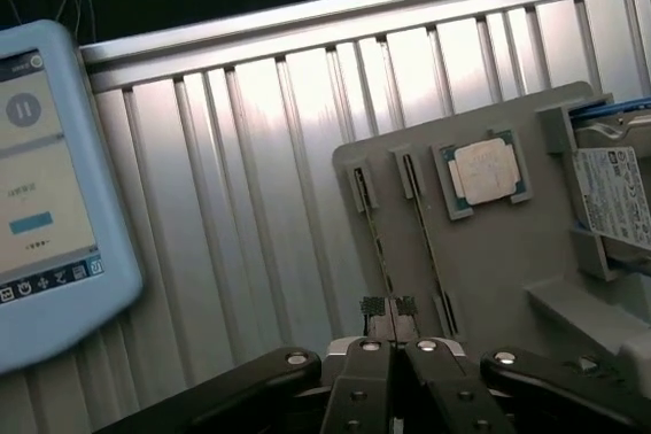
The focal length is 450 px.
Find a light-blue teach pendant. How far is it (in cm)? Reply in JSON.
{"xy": [46, 194], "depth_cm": 31.4}
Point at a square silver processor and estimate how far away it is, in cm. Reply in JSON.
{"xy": [485, 170], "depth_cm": 33.2}
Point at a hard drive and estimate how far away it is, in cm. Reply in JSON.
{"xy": [649, 194], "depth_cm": 24.8}
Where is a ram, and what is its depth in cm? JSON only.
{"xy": [427, 240], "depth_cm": 33.0}
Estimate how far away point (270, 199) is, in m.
0.348
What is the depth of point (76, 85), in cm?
31.6
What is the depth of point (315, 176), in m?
0.348
